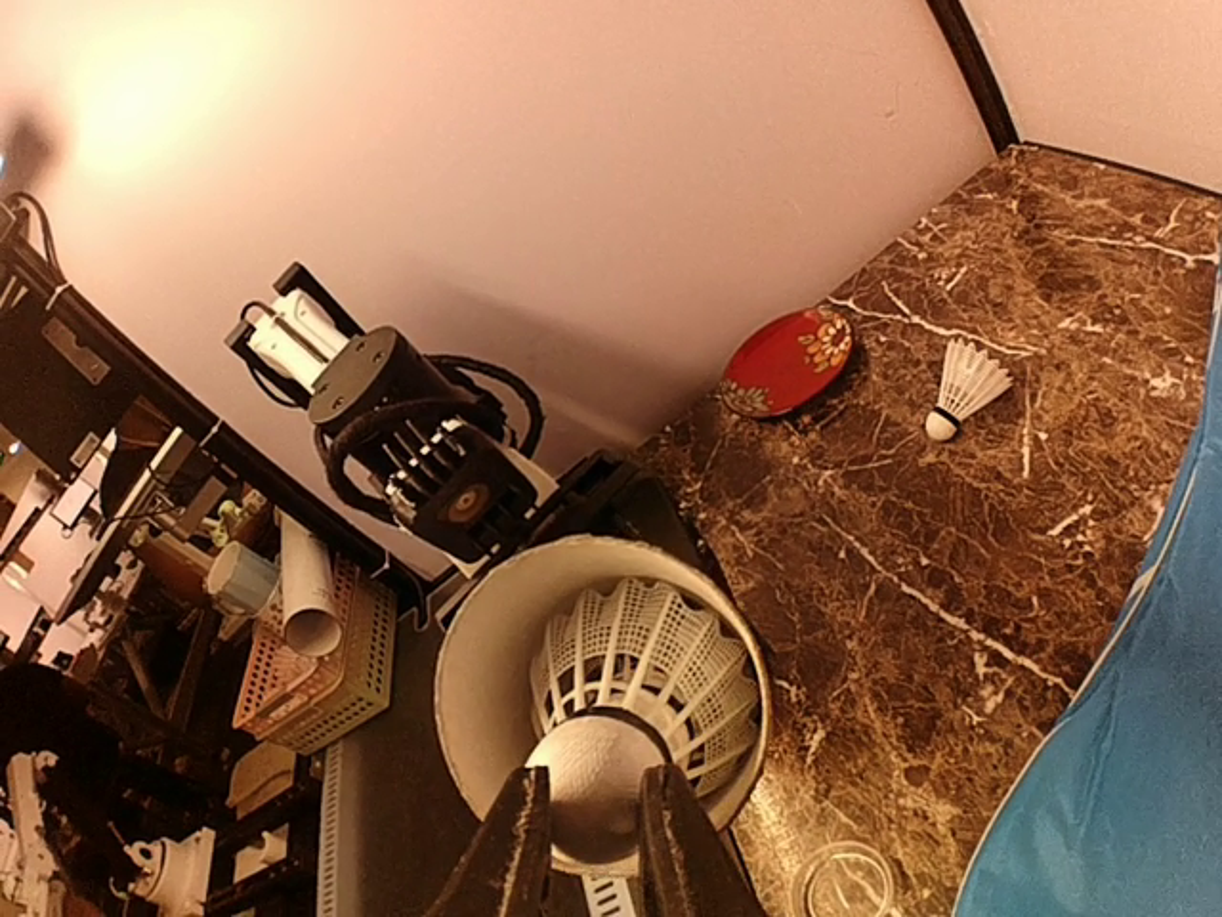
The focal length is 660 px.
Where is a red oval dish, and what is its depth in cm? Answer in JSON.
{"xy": [795, 354], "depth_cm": 67.5}
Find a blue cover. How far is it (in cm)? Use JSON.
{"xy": [1110, 822], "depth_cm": 23.4}
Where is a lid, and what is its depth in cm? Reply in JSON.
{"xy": [846, 879], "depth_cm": 32.4}
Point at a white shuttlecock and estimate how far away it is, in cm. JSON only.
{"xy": [974, 377], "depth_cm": 45.7}
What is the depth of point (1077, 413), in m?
0.411
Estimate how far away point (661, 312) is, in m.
0.741
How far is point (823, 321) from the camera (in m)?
0.670
